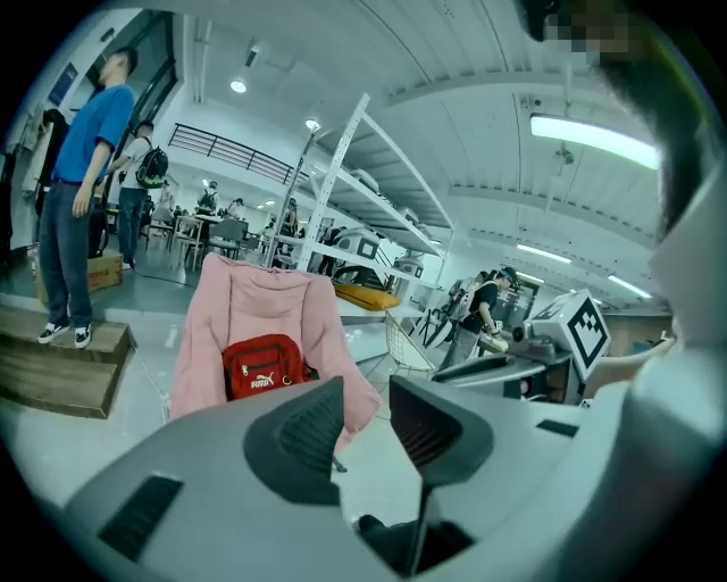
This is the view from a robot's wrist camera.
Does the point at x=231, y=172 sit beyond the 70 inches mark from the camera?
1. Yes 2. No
1.

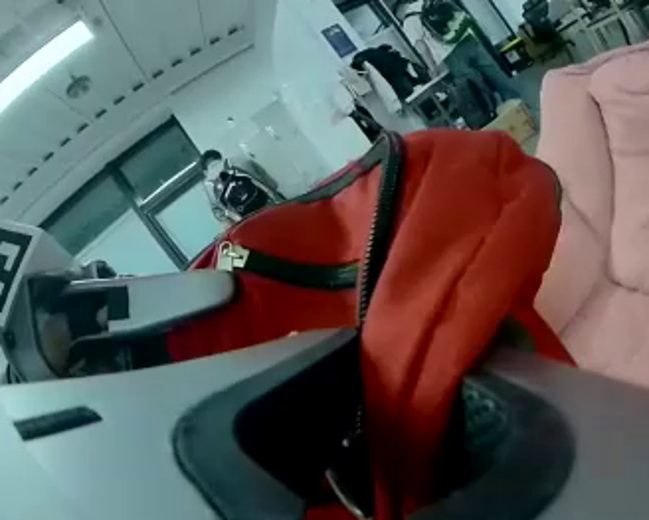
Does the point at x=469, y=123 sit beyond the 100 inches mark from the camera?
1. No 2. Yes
1.

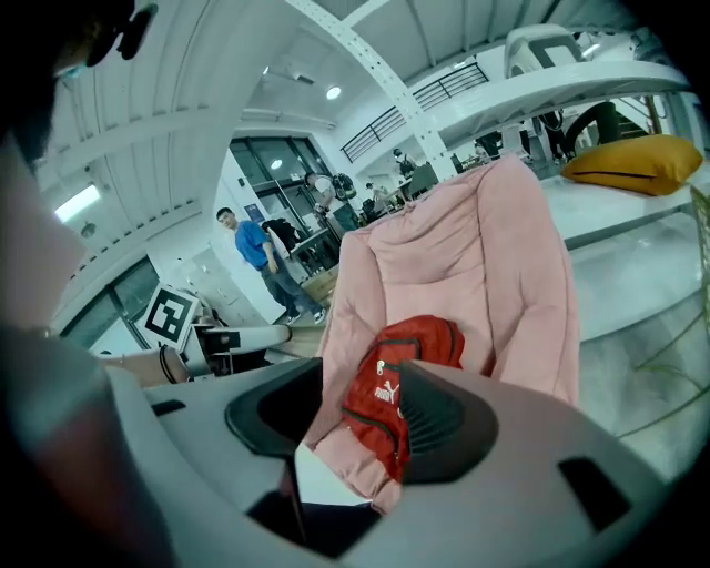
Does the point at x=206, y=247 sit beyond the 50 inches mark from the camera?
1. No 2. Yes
2.

